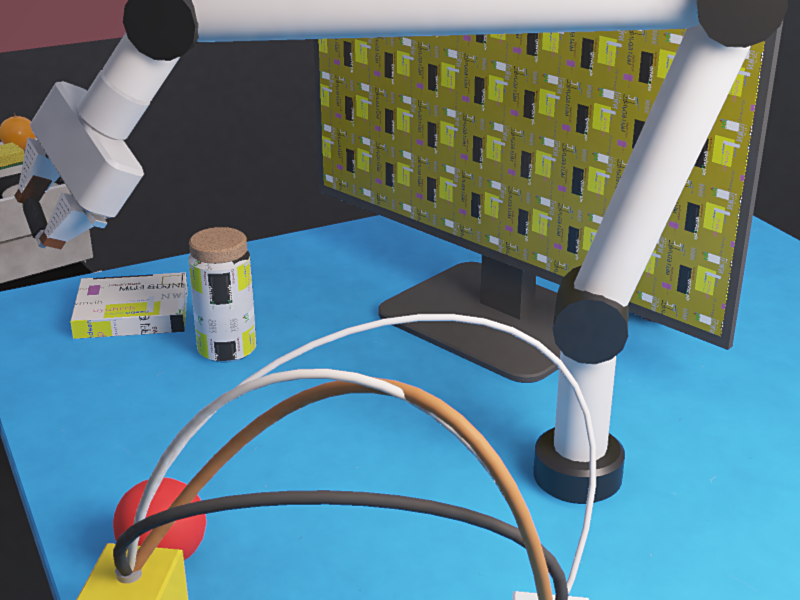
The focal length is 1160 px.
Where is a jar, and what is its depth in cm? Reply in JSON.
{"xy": [222, 294], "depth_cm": 113.6}
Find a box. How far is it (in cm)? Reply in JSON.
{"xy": [130, 305], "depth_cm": 124.1}
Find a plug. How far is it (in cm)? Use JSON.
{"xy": [35, 218], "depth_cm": 97.7}
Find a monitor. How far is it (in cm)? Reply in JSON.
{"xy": [535, 175], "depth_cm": 113.8}
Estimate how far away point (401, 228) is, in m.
1.465
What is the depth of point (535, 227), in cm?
116.2
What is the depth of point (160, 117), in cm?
454.3
